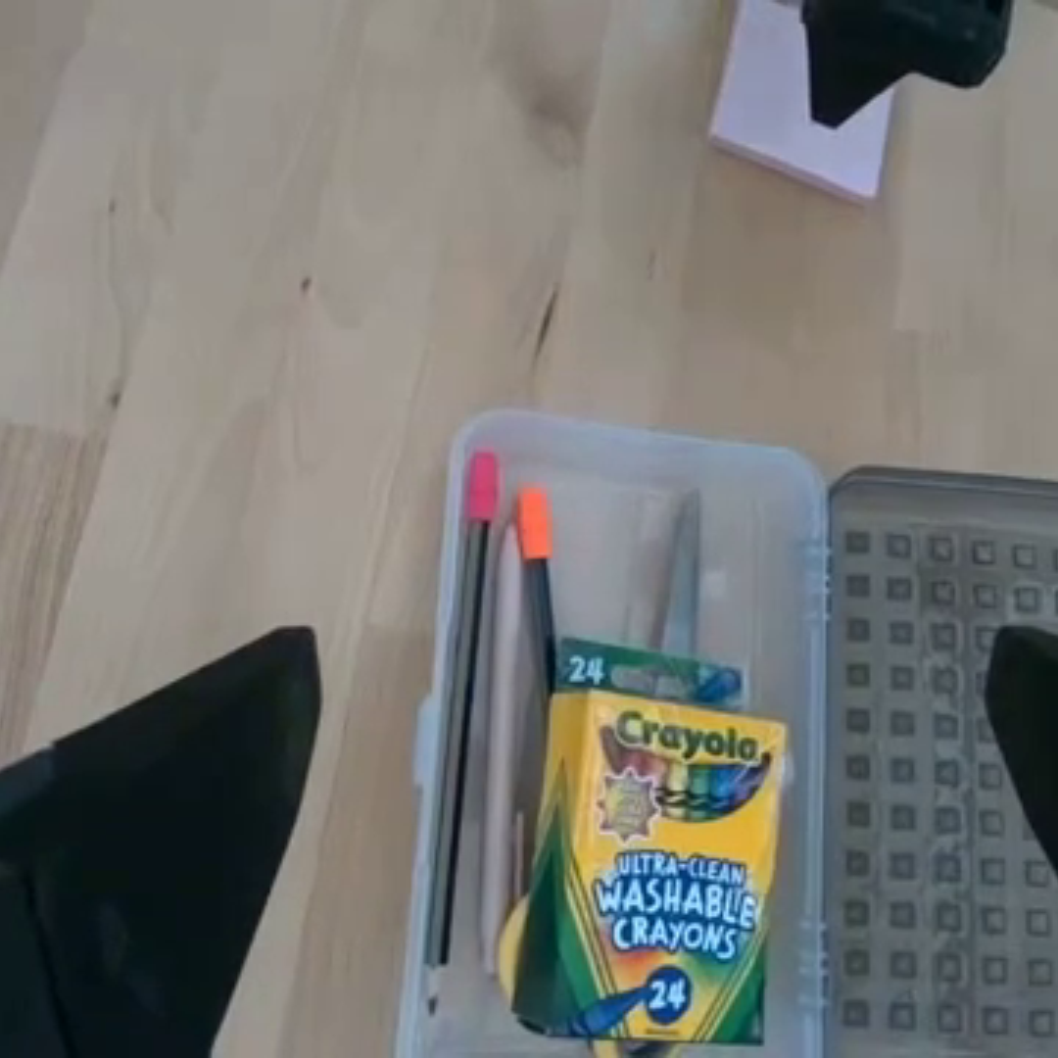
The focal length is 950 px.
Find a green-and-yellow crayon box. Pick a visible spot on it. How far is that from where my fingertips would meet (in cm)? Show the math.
Where the fingertips would meet: pixel (656, 695), depth: about 10.9 cm
Green-and-yellow crayon box: pixel (659, 794), depth: about 28.0 cm
Forward = object depth - fingertip depth = 28.0 - 10.9 = 17.1 cm
Right of the fingertips: about 1.8 cm
Down from the fingertips: about 5.9 cm
Distance = sqrt(forward^2 + right^2 + down^2) = sqrt(17.1^2 + 1.8^2 + 5.9^2) = 18.2 cm
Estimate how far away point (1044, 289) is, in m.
0.429
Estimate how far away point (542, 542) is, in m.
0.323
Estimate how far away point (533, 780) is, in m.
0.306
